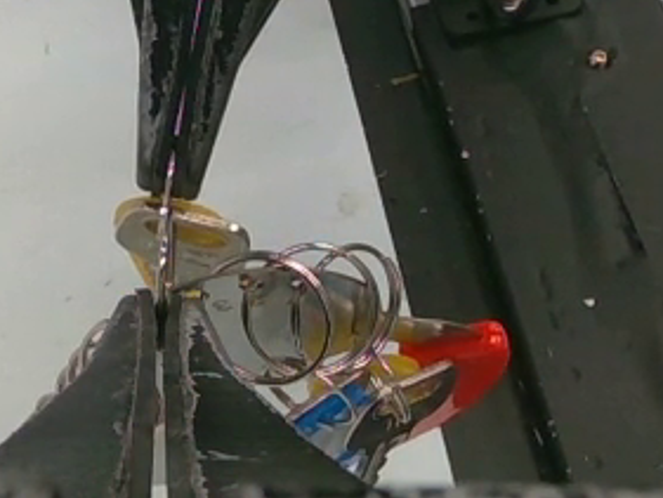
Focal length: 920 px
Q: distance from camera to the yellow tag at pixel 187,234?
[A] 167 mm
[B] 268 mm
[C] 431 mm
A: A
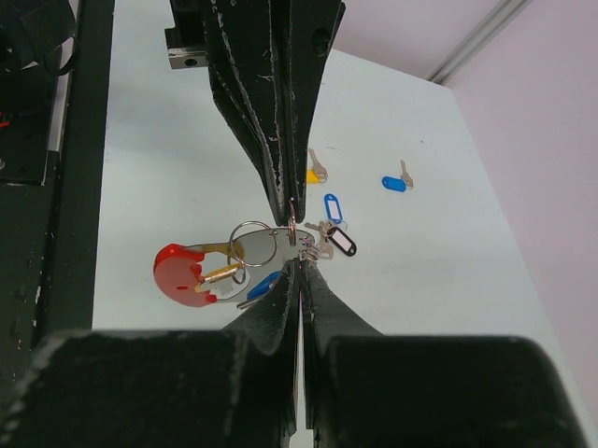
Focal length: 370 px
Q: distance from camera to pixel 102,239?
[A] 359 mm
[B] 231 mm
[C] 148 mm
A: A
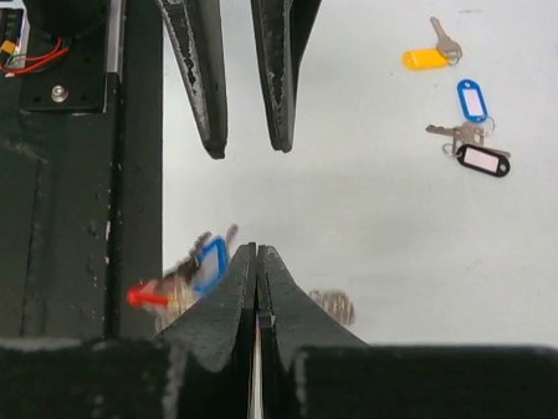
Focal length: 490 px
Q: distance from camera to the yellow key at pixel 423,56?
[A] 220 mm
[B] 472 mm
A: B
